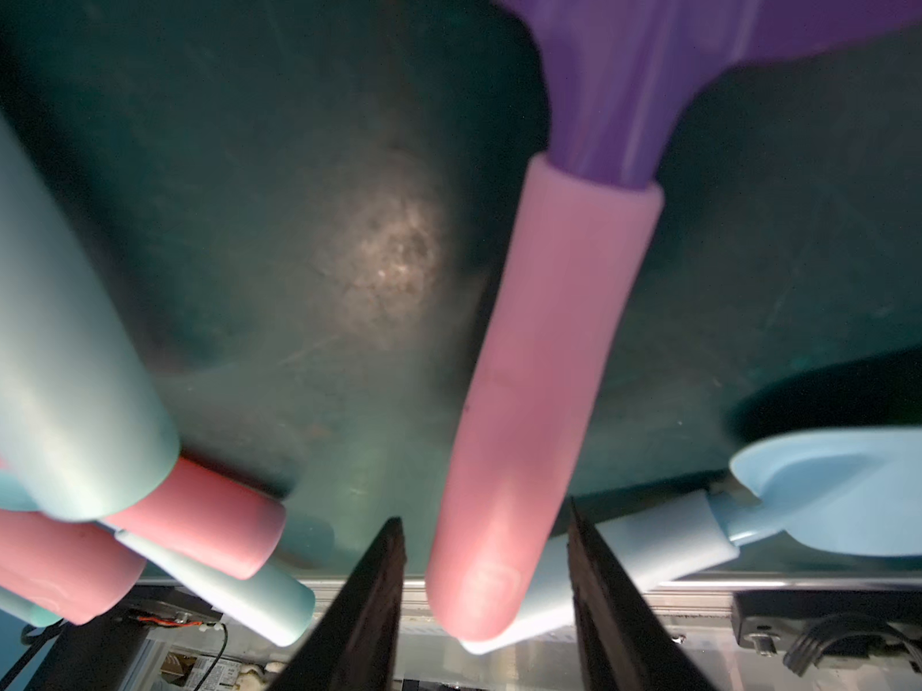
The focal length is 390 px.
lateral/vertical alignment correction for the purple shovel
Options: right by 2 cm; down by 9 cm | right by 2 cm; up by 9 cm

right by 2 cm; up by 9 cm

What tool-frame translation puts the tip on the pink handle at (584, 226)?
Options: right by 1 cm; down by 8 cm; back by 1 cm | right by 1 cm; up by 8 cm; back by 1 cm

right by 1 cm; up by 8 cm; back by 1 cm

